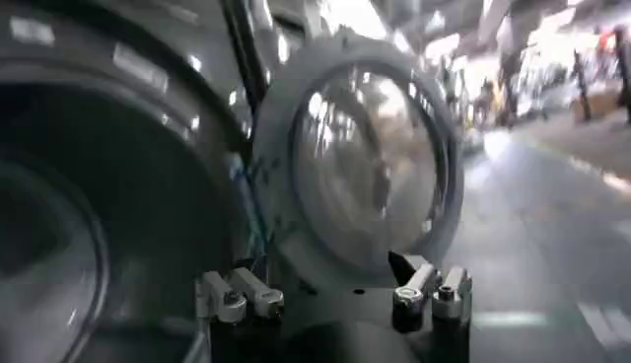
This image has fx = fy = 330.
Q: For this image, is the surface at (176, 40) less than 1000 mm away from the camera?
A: Yep
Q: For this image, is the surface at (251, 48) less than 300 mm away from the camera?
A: Nope
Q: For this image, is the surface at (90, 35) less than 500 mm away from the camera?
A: Yep
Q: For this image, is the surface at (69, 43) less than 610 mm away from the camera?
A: Yep
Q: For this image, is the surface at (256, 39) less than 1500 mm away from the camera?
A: Yep
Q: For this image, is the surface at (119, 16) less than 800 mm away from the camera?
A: Yep
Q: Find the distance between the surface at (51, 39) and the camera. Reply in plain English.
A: From the viewpoint of this photo, the surface at (51, 39) is 302 mm away.
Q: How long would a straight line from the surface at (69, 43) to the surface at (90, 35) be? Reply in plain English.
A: Taking depth into account, the surface at (69, 43) and the surface at (90, 35) are 28 mm apart.
